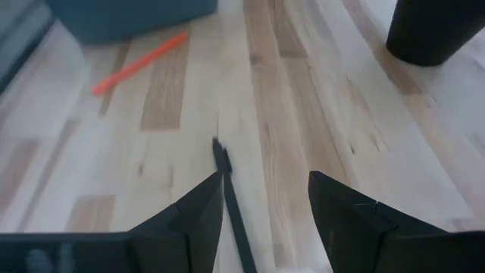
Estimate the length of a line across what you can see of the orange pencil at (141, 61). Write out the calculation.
True size ~ 16.6 cm
Edges: (92, 93), (186, 33)
Size in the image = sqrt((186 - 92)**2 + (93 - 33)**2) = 112 px
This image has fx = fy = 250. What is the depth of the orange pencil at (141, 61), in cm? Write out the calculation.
Distance = focal length * true size / size in the image = 250 * 16.6 / 112 = 37.1 cm
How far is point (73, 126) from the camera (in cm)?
28.1
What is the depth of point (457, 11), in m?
0.261
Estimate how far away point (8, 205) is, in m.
0.226
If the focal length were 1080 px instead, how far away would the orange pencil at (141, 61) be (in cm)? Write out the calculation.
Distance = focal length * true size / size in the image = 1080 * 16.6 / 112 = 160.1 cm
